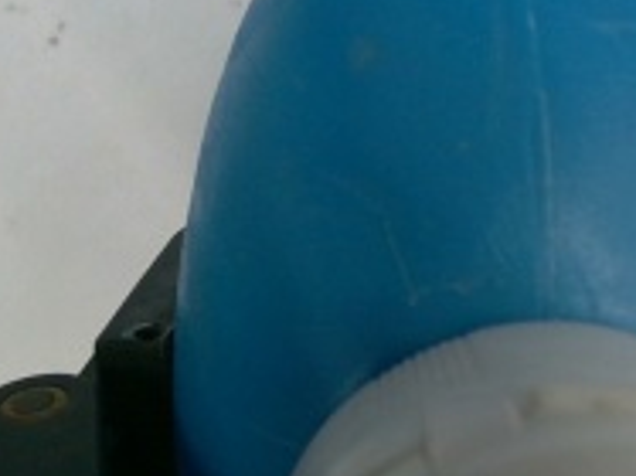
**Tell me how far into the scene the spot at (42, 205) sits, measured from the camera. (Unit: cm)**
roughly 22.7 cm

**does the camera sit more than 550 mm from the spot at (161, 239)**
no

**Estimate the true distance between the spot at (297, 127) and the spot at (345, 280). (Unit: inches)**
roughly 0.7 in

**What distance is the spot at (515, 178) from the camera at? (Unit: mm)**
roughly 73 mm

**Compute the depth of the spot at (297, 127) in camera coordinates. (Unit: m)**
roughly 0.080 m

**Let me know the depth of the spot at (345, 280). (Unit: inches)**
roughly 3.0 in

